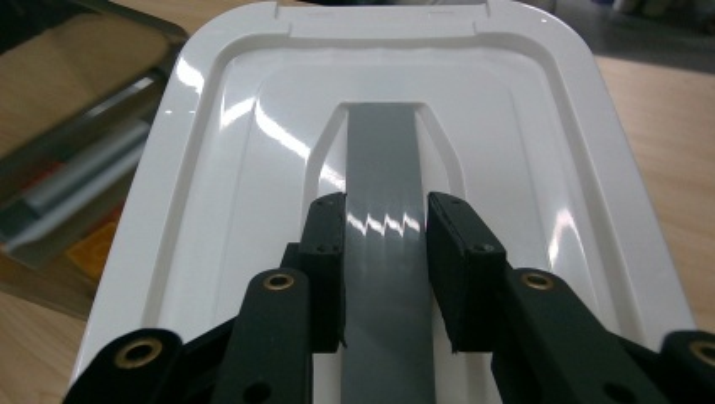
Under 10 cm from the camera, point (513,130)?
no

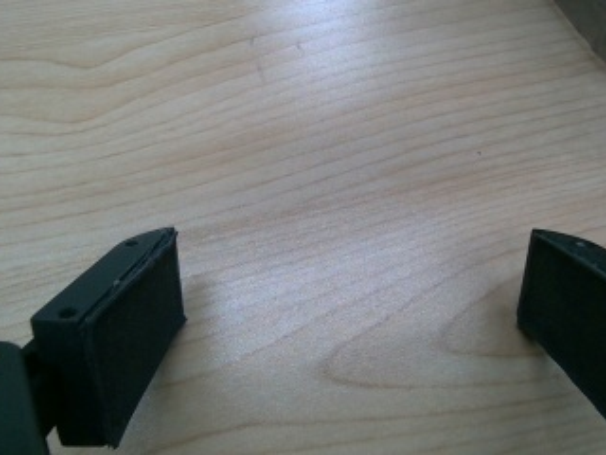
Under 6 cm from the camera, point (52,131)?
no

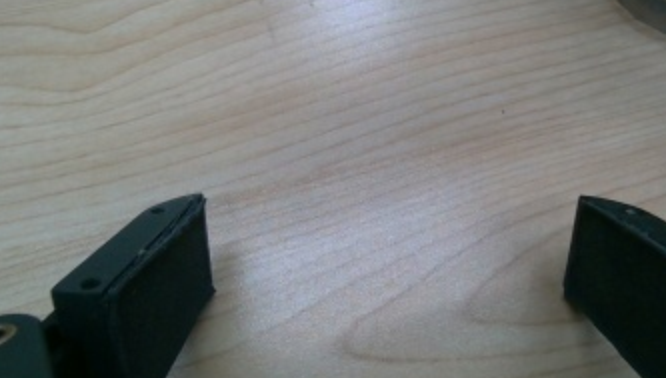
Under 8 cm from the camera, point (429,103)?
no

